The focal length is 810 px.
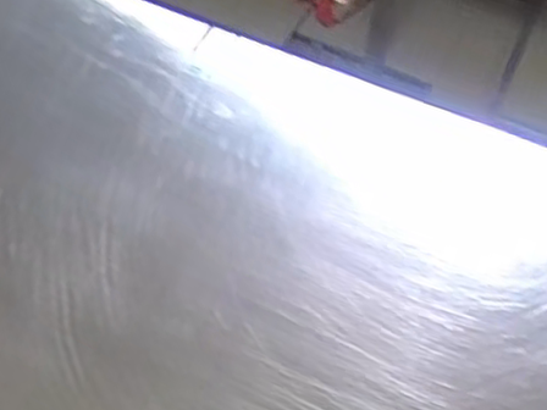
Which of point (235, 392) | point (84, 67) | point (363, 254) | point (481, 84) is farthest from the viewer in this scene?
point (481, 84)

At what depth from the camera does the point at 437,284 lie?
0.579 metres

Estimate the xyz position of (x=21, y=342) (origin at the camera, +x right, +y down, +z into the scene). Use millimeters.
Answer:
(-167, 91, 547)

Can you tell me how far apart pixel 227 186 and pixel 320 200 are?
0.239 ft

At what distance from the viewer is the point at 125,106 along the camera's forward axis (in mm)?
667

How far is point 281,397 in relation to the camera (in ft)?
1.725

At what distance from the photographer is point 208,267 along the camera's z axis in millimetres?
581

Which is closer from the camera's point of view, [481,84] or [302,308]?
[302,308]

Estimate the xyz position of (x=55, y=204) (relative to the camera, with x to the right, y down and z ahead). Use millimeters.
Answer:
(-164, -1, 617)

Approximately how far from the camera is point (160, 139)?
64.8 centimetres

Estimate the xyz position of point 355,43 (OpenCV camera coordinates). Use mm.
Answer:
(185, -363, 1796)

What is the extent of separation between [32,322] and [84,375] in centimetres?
5.8

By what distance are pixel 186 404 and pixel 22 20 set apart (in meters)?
0.388

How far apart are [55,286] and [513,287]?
0.327m

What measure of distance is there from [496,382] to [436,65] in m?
1.397

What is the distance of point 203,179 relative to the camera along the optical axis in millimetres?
630

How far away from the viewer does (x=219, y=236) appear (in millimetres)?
600

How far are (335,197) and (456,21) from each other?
1.271 metres

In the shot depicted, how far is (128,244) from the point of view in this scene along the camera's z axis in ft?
1.937

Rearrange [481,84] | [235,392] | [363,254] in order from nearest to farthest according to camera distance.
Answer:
[235,392] < [363,254] < [481,84]

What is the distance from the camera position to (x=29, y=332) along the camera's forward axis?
551mm

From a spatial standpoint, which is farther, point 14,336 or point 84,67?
point 84,67
